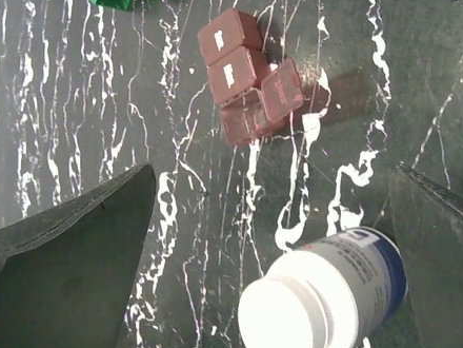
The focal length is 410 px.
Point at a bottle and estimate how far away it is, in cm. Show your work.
Location: (330, 290)
Opposite edges: (282, 255), (358, 340)
Span in the image = √((358 − 282)² + (340 − 255)²) = 114 px
True span ≈ 4.8 cm
Depth = focal length × true span ÷ span in the image = 410 × 4.8 ÷ 114 = 17.3 cm
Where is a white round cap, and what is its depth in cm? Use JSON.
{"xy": [281, 315], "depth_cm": 16.4}
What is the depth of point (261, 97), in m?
0.258
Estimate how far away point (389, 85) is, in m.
0.228
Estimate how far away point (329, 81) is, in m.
0.252
